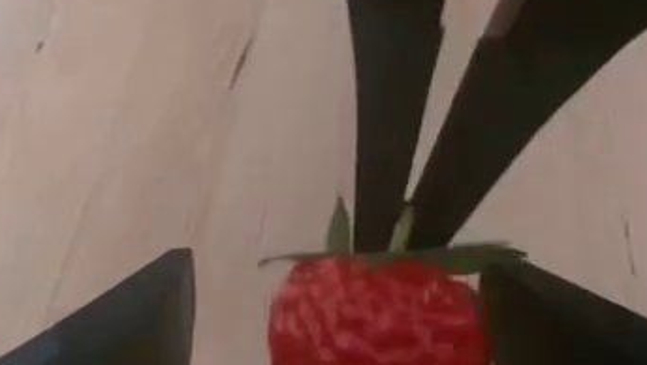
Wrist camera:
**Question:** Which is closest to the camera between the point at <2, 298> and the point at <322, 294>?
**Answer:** The point at <322, 294>

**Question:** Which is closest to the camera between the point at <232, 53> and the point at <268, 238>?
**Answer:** The point at <268, 238>

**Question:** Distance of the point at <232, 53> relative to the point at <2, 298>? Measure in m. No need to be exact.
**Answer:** About 0.14m

